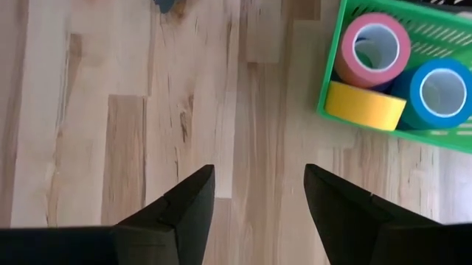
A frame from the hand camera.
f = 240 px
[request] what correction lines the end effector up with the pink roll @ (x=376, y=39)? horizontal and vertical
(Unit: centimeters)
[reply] 11.3 centimetres right and 6.0 centimetres up, roughly.
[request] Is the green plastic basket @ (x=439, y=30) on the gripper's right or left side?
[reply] The answer is right.
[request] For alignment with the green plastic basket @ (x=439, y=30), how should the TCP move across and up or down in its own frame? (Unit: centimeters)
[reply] Aligning the claw with the green plastic basket @ (x=439, y=30) in gripper coordinates takes 17.0 centimetres right and 6.8 centimetres up.
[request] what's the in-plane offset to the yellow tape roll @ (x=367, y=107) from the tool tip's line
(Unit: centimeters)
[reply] 8.3 centimetres right and 1.2 centimetres up to line up with the yellow tape roll @ (x=367, y=107).
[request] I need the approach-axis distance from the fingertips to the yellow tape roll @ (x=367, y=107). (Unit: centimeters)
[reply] It's 7.4 centimetres.
